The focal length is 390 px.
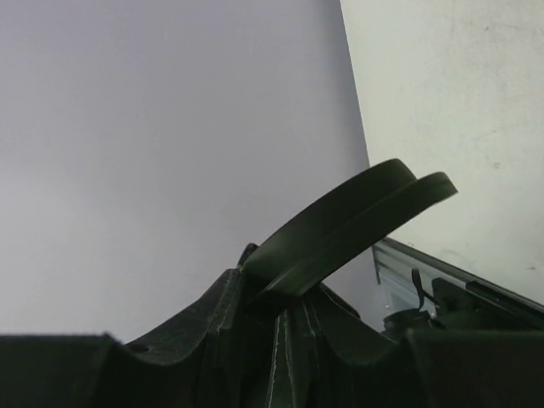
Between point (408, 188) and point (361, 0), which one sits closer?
point (408, 188)

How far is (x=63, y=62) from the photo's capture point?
0.585 meters

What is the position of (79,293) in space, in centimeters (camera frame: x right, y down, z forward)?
(-32.0, 14.8, 63.6)

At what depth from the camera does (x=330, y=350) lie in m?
0.071

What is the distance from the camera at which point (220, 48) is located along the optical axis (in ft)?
2.068

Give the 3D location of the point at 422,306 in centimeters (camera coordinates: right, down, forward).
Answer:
(23.2, 15.9, 59.5)

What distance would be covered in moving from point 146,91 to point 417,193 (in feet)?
1.935

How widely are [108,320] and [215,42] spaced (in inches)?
19.52

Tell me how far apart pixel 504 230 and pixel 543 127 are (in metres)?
0.119

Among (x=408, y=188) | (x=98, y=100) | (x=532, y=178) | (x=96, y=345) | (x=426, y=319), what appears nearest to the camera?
(x=96, y=345)

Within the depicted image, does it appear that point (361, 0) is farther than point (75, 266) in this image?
No

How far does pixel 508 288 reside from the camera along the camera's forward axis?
0.419 meters

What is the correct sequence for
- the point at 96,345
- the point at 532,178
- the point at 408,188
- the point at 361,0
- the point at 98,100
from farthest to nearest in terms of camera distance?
the point at 98,100 > the point at 361,0 > the point at 532,178 > the point at 408,188 > the point at 96,345

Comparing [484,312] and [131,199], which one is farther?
[131,199]

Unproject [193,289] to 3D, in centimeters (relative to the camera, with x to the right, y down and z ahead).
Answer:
(-13.7, 14.9, 67.5)

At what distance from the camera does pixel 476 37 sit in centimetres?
37.2

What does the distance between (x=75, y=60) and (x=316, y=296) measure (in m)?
0.623

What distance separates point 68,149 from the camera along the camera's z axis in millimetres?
603

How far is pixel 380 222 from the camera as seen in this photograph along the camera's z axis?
102 millimetres

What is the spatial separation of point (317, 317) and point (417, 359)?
0.204ft

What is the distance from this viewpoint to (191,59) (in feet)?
2.045

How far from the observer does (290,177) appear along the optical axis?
684 millimetres

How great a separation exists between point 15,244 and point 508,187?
0.683 m
